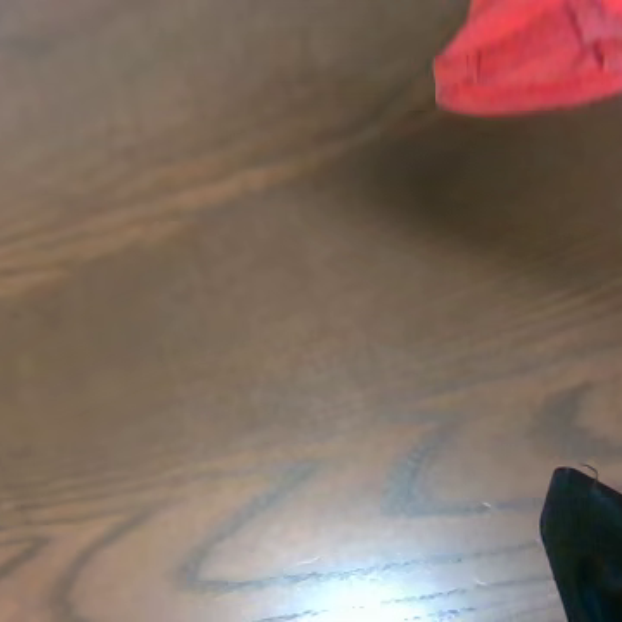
Query: How far does the hand need to go straight ahead to be even with the red cloth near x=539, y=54 (inches)?
Result: ~11.7 inches
Query: To point the jaws dead-on at the red cloth, how much should they move horizontally and vertically in the gripper frame (inches)?
Result: Right by 6.4 inches / up by 2.8 inches
